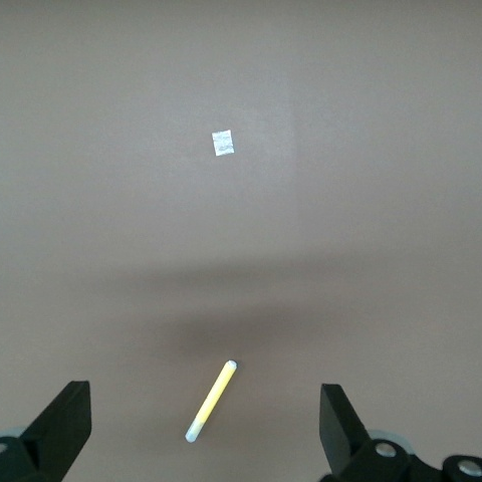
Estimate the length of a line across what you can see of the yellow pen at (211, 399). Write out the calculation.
True span ≈ 13.1 cm
Edge pixels: (188, 441), (233, 361)
Apparent span = √((233 − 188)² + (441 − 361)²) = 92 px
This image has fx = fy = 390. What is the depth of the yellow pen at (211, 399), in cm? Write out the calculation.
Distance = focal length × true span ÷ apparent span = 390 × 13.1 ÷ 92 = 55.5 cm
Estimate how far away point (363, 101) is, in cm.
48.9
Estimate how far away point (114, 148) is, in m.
0.502
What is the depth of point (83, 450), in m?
0.563
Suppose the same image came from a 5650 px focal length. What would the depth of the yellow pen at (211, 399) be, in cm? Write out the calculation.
Distance = focal length × true span ÷ apparent span = 5650 × 13.1 ÷ 92 = 804.5 cm
